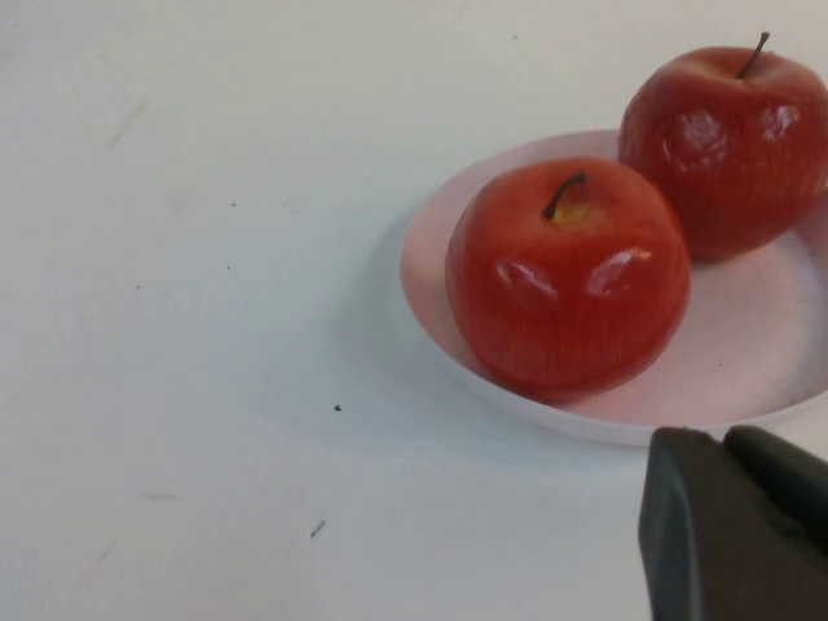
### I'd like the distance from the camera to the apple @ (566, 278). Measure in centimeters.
22.6 centimetres

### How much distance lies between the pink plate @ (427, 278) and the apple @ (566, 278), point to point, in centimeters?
11.0 centimetres

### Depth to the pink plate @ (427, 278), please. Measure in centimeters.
32.8 centimetres

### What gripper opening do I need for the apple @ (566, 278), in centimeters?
7.5 centimetres

